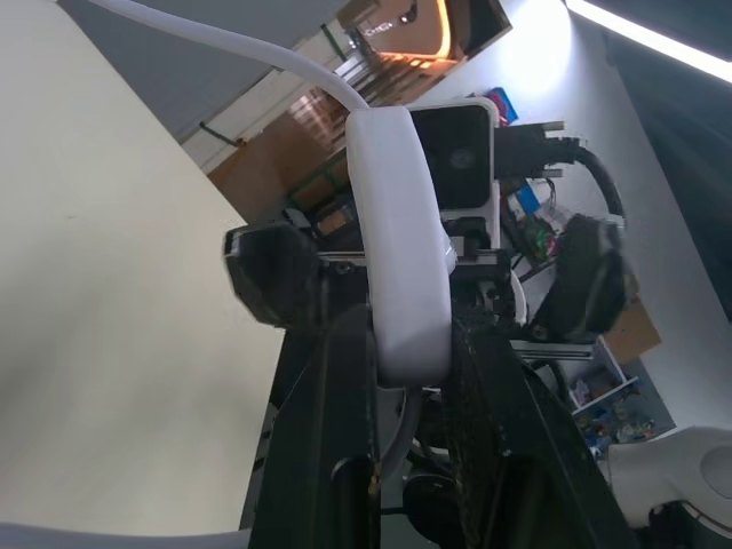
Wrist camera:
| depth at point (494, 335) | 80 millimeters. |
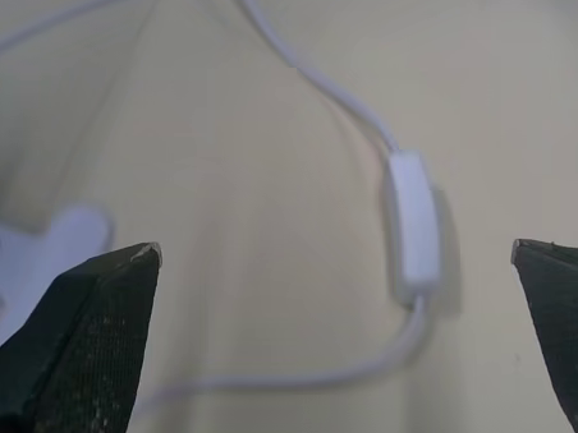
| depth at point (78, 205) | 259 millimeters. |
